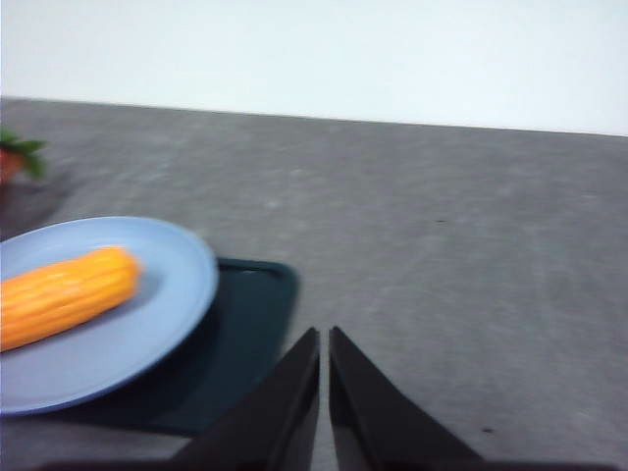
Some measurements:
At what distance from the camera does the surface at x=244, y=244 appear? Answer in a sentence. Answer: It's roughly 0.431m from the lens.
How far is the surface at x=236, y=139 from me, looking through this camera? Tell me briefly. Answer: Estimated at 0.636m.
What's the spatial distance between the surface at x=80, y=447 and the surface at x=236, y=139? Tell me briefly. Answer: Around 0.459m, point to point.
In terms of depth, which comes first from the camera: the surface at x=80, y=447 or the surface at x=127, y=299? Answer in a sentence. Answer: The surface at x=80, y=447 is closest.
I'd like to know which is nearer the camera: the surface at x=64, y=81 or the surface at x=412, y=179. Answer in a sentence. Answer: It looks like the surface at x=412, y=179 is nearer.
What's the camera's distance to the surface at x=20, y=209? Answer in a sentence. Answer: That's 0.465m.
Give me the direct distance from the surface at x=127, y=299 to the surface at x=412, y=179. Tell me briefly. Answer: About 0.363m.
